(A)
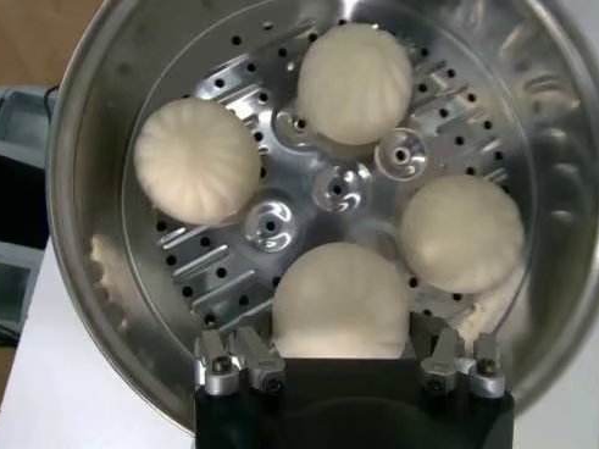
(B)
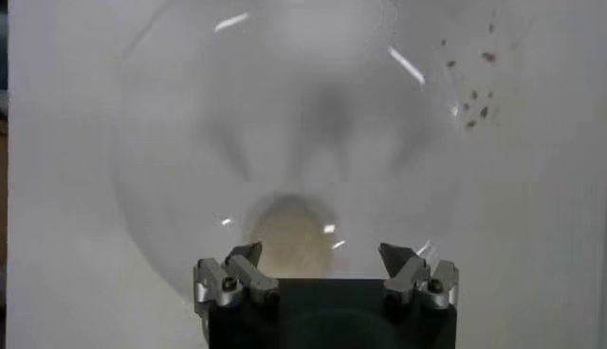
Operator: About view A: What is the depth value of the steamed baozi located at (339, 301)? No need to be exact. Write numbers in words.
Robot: Nine inches.
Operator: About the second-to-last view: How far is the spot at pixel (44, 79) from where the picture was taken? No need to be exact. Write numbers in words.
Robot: Forty-seven inches.
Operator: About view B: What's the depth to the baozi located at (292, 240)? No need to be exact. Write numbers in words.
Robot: Eleven inches.
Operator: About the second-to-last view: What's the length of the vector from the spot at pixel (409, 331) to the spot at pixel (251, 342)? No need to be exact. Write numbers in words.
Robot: Four inches.
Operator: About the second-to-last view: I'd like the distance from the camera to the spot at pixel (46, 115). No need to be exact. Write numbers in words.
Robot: Thirty-nine inches.
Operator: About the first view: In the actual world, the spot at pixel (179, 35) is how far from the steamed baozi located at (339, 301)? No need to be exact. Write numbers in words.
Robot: Eight inches.
